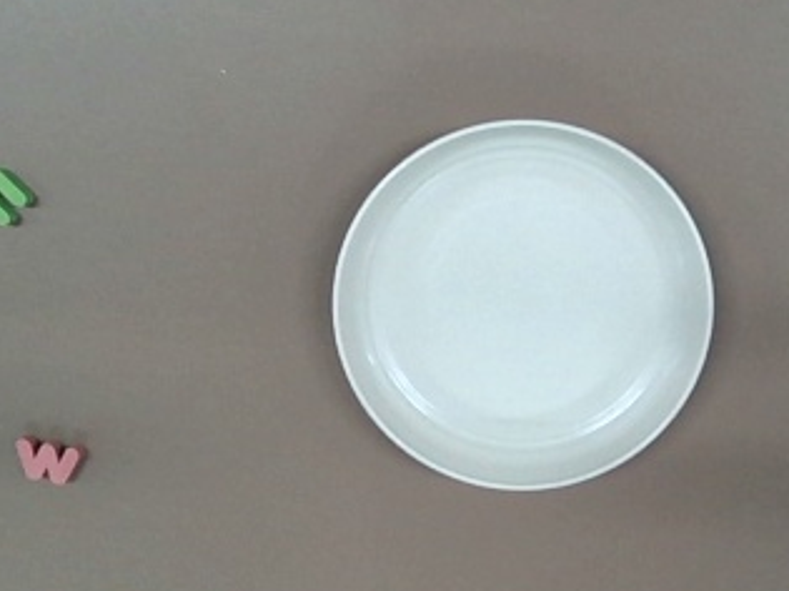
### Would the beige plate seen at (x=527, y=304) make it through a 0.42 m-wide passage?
Yes.

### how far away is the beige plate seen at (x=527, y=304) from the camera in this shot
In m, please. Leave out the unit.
0.526

